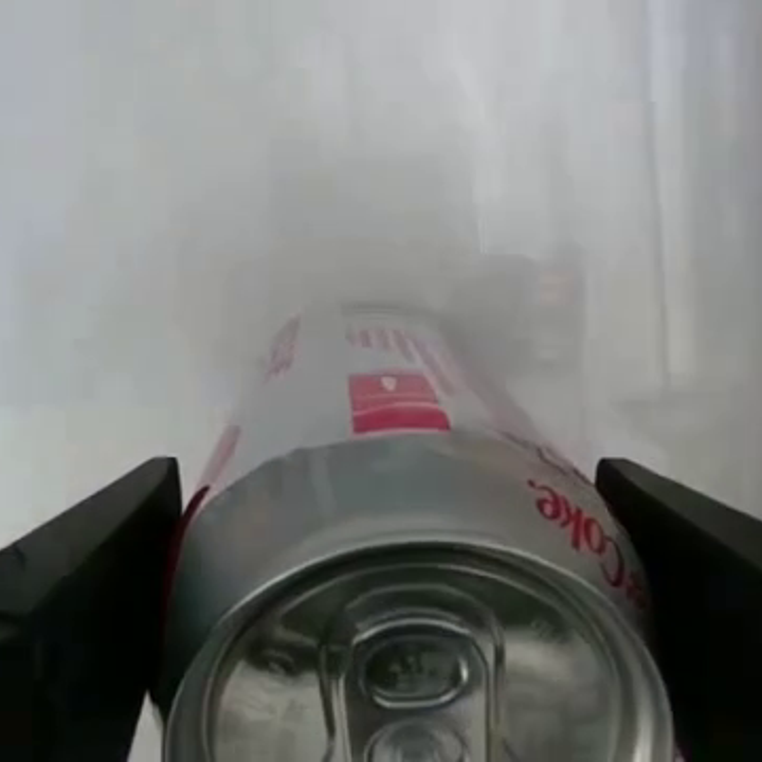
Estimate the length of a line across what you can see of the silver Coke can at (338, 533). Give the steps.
Actual span ≈ 5.4 cm
Endpoints: (183, 533), (625, 533)
Span in pixels = 625 - 183 = 442 px
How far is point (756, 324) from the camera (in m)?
0.179
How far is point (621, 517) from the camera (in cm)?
9.9
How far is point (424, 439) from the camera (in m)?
0.082
